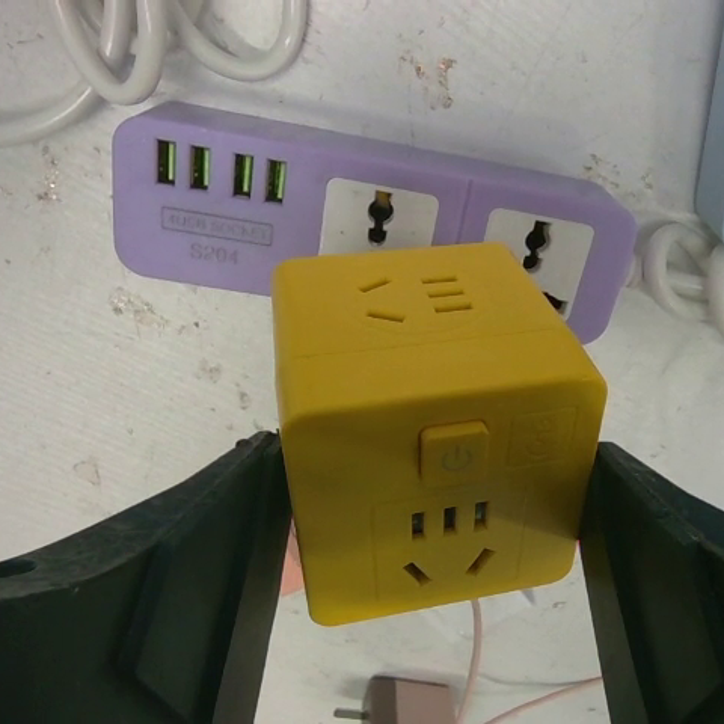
(1) If the arm on the image's right takes whichever of the two is further right, which does it take, the yellow cube socket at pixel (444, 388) or the purple power strip?
Solution: the yellow cube socket
(2) Turn this photo 90° to the right: does the purple power strip end up above or below the yellow cube socket?
Solution: above
(3) Sweeping a ruler's edge top-to-bottom across the picture, which object does it meet first, the purple power strip or the yellow cube socket?
Solution: the purple power strip
(4) Suppose the lens is sharp at the distance of the purple power strip. Is the yellow cube socket blurry from being behind the focus or in front of the focus?
Solution: in front of the focus
